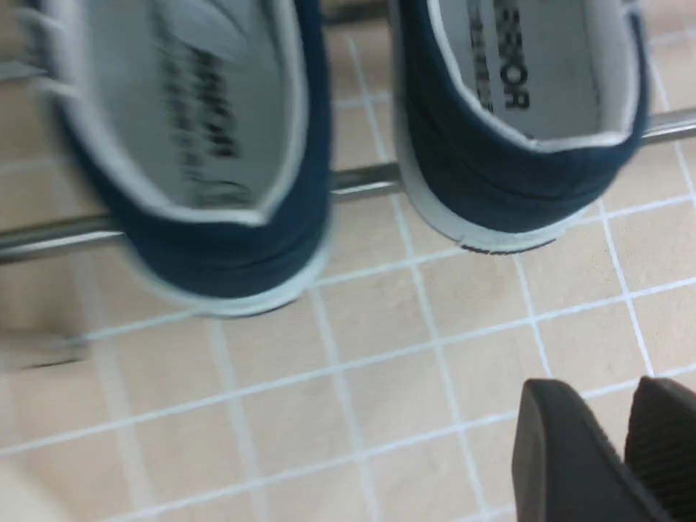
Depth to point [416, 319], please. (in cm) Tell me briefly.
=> Somewhere near 30.8 cm.
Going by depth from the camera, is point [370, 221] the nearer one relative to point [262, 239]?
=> No
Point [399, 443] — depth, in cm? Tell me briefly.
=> About 30.1 cm.
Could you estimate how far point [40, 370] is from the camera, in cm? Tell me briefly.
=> 29.3 cm from the camera.
